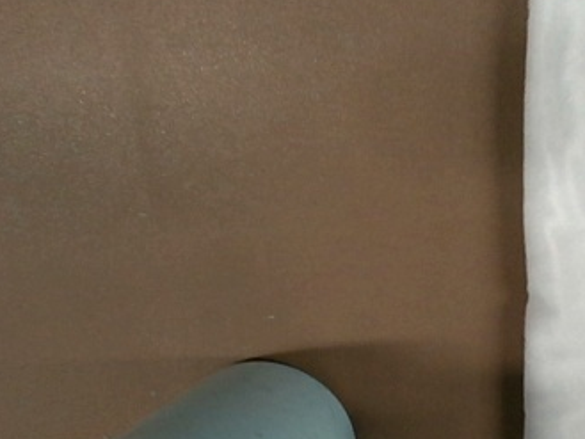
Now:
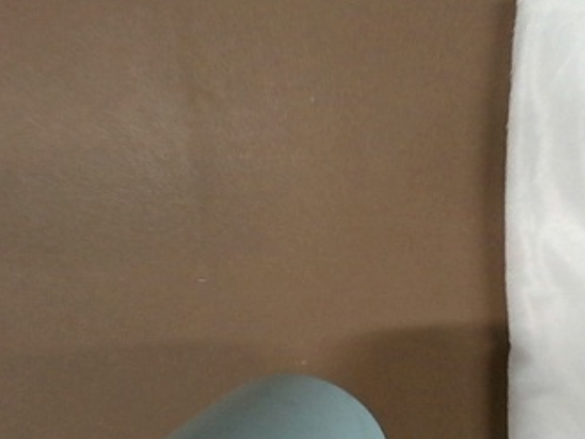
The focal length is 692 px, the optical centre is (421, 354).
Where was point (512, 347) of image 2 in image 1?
[531, 298]
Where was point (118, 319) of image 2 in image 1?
[41, 263]
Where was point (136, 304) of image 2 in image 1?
[61, 245]
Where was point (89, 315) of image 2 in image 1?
[6, 259]
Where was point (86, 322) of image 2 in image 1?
[2, 267]
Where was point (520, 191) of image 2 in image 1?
[544, 92]
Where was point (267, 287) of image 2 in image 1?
[223, 222]
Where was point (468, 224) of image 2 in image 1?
[476, 140]
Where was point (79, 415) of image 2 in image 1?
[2, 381]
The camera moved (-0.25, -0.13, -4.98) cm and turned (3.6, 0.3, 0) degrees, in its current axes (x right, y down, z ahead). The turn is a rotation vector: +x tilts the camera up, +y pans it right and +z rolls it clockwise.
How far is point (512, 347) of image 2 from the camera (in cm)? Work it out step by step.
In image 1: (531, 298)
Lens distortion: small
Corrected for the turn = (531, 298) rotated by (-3.6, -0.3, 0) degrees = (527, 342)
Parallax in x = 527 − 512 = 15 px
Pixels from centre = 527 − 421 = 106 px
Depth = (focal length × move right − pixels from centre × move ahead) / parallax = (692 × (-0.25) − 106 × (-4.98)) / 15 = (-173 − (-527.88)) / 15 = 354.88 / 15 = 23.7 cm
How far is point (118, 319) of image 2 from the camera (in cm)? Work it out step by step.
In image 1: (41, 263)
Lens distortion: small
Corrected for the turn = (41, 263) rotated by (-3.6, -0.3, 0) degrees = (39, 307)
Parallax in x = 39 − 118 = -79 px
Pixels from centre = 39 − 421 = -382 px
Depth = (focal length × move right − pixels from centre × move ahead) / parallax = (692 × (-0.25) − (-382) × (-4.98)) / (-79) = (-173 − 1902.36) / (-79) = -2075.36 / (-79) = 26.3 cm
